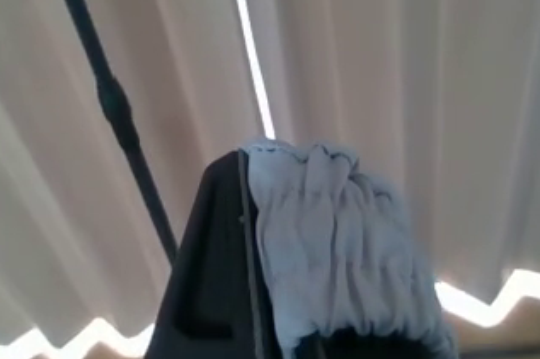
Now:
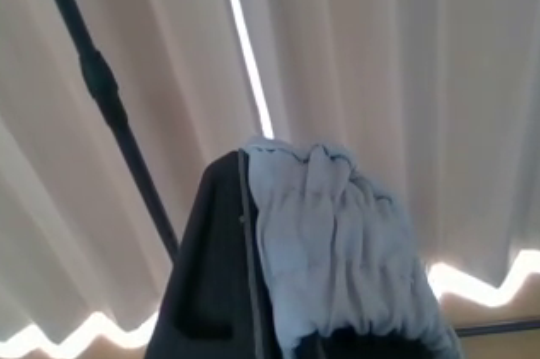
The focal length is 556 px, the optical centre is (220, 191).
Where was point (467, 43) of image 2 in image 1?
[469, 75]
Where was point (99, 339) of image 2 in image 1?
[100, 346]
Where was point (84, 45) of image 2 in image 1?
[102, 72]
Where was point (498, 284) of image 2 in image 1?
[491, 301]
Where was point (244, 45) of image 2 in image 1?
[253, 70]
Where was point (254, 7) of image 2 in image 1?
[265, 36]
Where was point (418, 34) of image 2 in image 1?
[421, 65]
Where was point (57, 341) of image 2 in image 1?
[58, 345]
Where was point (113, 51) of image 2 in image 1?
[126, 72]
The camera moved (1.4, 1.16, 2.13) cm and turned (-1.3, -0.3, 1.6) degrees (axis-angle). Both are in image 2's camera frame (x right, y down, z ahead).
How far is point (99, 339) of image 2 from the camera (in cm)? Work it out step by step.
In image 1: (100, 346)
Lens distortion: small
With the camera's turn undone = (100, 346) rotated by (1.3, 0.3, -1.6) degrees = (108, 336)
Disparity in x = 108 − 99 = 9 px, too small to triangulate
Estimated depth ≈ 132.7 cm
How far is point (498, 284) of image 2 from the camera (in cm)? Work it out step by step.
In image 1: (491, 301)
Lens distortion: small
With the camera's turn undone = (491, 301) rotated by (1.3, 0.3, -1.6) degrees = (496, 281)
Disparity in y = 281 − 284 = -3 px, too small to triangulate
Estimated depth ≈ 115.4 cm
